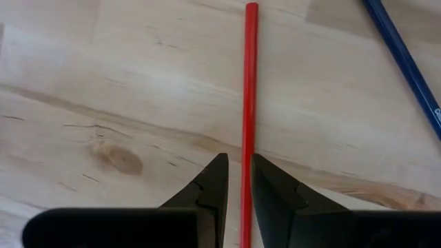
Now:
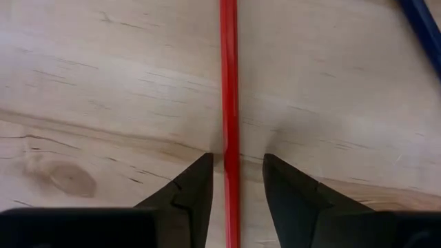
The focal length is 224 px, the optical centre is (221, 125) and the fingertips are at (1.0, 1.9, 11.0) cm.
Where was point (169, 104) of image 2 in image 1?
[202, 107]
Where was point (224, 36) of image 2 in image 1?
[247, 60]
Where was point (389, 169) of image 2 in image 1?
[375, 166]
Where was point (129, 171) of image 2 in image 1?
[168, 156]
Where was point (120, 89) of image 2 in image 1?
[166, 94]
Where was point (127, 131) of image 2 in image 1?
[169, 126]
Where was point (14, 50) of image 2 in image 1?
[90, 62]
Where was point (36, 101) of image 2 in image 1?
[103, 100]
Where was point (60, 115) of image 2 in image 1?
[120, 111]
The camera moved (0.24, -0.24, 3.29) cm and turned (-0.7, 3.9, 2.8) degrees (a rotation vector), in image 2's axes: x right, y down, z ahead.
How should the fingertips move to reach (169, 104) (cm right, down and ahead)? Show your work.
In image 1: (202, 107)
Lens distortion: small
Without the rotation = (202, 107) rotated by (0.7, -3.9, -2.8) degrees = (186, 105)
Shift in x = 186 - 169 = 17 px
Pixels from centre = 186 - 221 = -35 px
Depth = (focal length · move right - pixels from centre · move ahead) / shift = (224 · 0.24 - (-35) · 3.29) / 17 = (53.76 - (-115.15)) / 17 = 168.91 / 17 = 9.9 cm
Right of the camera = (x - centre x) · depth / focal length = (169 - 221) · 9.9 / 224 = -2.3 cm
Down from the camera = (y - centre y) · depth / focal length = (104 - 125) · 9.9 / 224 = -0.9 cm
Offset = (right, down, depth) - fingertips = (-2.3, -0.9, 9.9) - (1.0, 1.9, 11.0) = (-3.3, -2.8, -1.1) cm
Between the fingers? no
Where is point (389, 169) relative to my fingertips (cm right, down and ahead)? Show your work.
In image 1: (375, 166)
Lens distortion: small
Without the rotation = (375, 166) rotated by (0.7, -3.9, -2.8) degrees = (355, 155)
Shift in x = 355 - 389 = -34 px
Pixels from centre = 355 - 221 = 134 px
Depth = (focal length · move right - pixels from centre · move ahead) / shift = (224 · 0.24 - 134 · 3.29) / (-34) = (53.76 - 440.86) / (-34) = -387.1 / (-34) = 11.4 cm
Right of the camera ≈ 8.7 cm
Down from the camera ≈ 2.2 cm
Offset = (right, down, depth) - fingertips = (8.7, 2.2, 11.4) - (1.0, 1.9, 11.0) = (7.7, 0.3, 0.4) cm
Between the fingers? no
